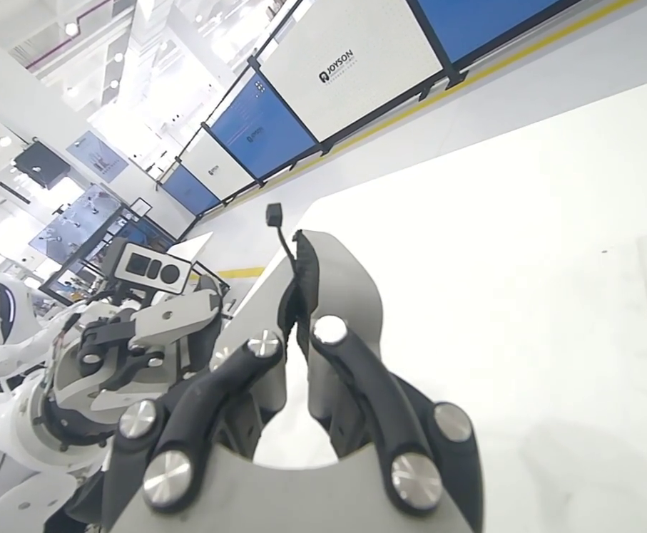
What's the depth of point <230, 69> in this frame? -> 4.91 m
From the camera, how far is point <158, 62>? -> 4.89 m
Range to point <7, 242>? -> 4.66 m
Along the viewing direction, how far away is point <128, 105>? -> 4.97 m
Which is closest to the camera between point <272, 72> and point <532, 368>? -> point <532, 368>
